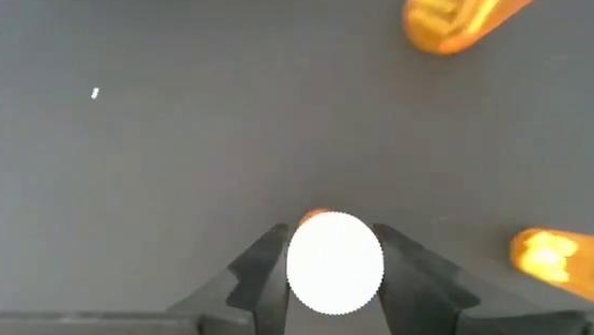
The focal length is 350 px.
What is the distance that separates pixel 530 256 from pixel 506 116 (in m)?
0.064

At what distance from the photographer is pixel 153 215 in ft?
0.527

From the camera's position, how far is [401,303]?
0.080 meters

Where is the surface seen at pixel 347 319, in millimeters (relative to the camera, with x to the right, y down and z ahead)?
(23, 70, 158)

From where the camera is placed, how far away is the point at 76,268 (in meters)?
0.159

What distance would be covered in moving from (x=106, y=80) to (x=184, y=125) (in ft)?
0.143

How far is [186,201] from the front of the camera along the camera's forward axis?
6.34 inches

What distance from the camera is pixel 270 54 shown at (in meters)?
0.165

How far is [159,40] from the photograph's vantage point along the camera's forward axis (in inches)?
6.53

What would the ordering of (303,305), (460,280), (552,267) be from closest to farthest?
(460,280)
(552,267)
(303,305)

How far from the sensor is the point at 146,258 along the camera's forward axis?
159mm

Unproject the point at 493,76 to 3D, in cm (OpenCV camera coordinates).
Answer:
(9.2, -4.3, 16.4)

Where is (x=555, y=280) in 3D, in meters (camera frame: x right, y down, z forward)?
(0.101, 0.044, 0.133)

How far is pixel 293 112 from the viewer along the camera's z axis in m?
0.163

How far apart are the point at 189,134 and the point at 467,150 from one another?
0.428ft

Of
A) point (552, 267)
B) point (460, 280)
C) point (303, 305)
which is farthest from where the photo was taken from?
point (303, 305)

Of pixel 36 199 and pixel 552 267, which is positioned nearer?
pixel 552 267

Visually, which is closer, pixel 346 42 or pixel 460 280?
pixel 460 280

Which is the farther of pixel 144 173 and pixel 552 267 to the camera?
pixel 144 173

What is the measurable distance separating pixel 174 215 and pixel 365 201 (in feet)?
0.293

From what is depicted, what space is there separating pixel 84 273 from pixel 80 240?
0.016m

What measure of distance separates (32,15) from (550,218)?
0.868ft

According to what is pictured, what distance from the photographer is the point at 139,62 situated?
0.165 meters
